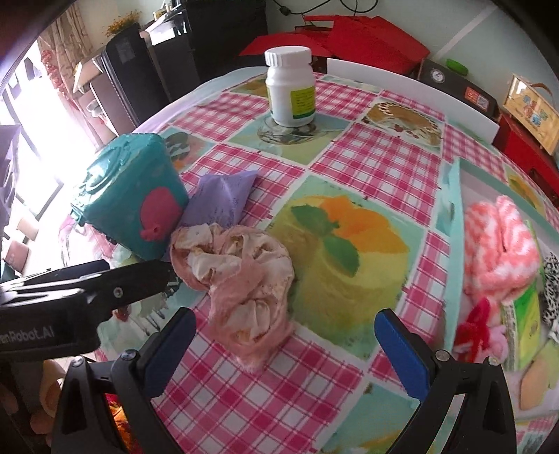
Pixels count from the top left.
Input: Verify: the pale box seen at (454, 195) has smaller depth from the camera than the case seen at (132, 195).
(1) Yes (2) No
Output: 2
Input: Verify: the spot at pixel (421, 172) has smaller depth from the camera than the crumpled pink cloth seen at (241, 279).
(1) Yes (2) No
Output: 2
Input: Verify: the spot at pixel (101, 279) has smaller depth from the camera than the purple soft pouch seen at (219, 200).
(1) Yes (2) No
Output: 1
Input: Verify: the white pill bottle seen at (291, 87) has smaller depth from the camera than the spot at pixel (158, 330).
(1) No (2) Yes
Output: 1
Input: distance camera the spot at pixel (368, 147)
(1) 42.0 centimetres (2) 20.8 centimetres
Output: 2
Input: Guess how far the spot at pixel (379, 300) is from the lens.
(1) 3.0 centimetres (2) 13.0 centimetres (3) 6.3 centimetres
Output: 2
